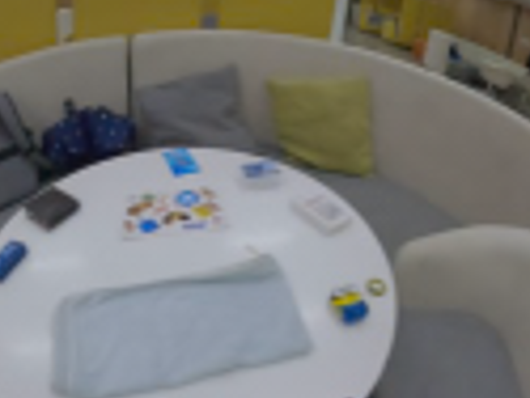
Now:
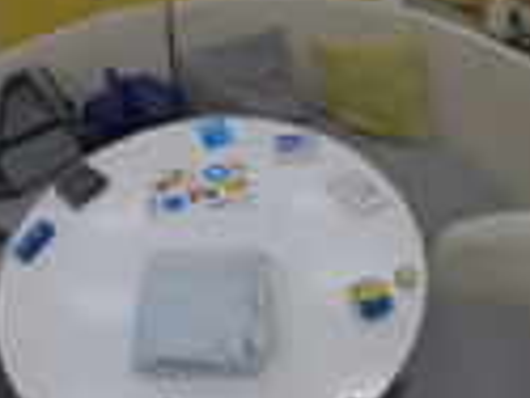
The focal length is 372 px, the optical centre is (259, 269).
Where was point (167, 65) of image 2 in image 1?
[124, 99]
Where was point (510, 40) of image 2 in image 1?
[451, 74]
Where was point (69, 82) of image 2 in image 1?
[29, 111]
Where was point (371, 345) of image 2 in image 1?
[352, 348]
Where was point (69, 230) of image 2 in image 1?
[43, 251]
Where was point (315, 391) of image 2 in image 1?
[309, 392]
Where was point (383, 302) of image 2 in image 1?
[361, 307]
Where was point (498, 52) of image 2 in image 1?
[441, 85]
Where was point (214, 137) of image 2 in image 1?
[181, 166]
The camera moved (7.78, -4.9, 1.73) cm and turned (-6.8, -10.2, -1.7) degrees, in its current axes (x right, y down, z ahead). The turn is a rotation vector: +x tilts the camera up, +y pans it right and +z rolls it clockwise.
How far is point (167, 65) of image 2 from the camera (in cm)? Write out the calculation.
Same point in image 1: (124, 99)
Lens distortion: too large to triangulate
Depth by eye ≈ 133.3 cm
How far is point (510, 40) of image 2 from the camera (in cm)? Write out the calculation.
Same point in image 1: (451, 74)
Lens distortion: too large to triangulate
Depth by eye ≈ 378.5 cm
